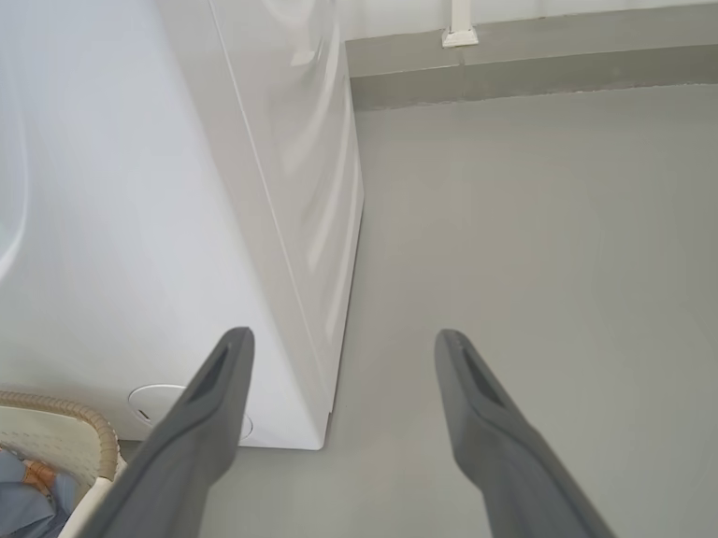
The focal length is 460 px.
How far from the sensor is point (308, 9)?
41.0cm

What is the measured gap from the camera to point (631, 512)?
370 mm

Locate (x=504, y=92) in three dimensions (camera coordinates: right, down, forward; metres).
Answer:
(0.283, -0.348, 0.957)

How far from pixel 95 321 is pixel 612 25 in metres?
1.104

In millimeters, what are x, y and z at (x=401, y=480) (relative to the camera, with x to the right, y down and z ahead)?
(38, 195, 411)

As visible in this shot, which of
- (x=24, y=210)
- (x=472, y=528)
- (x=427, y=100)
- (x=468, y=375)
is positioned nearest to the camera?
(x=468, y=375)

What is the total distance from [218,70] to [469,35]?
36.02 inches

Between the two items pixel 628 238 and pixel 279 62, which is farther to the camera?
pixel 628 238

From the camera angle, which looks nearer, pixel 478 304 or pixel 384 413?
pixel 384 413

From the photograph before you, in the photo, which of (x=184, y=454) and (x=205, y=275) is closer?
(x=184, y=454)

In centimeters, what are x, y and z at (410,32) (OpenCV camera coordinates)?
(11.0, -52.5, 106.7)

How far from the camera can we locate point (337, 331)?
492 mm

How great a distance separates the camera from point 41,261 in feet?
0.891

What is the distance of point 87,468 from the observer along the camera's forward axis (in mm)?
399

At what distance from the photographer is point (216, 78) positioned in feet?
0.722

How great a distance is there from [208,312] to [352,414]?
23.2cm

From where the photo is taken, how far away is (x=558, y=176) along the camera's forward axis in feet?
2.450

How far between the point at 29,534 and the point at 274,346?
1.007 ft

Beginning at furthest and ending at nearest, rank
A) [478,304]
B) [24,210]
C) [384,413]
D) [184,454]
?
[478,304] > [384,413] > [24,210] > [184,454]

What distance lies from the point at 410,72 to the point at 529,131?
0.851ft

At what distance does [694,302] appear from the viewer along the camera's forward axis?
0.529m

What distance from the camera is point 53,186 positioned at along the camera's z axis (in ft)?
0.768

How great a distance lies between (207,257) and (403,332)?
0.326 m
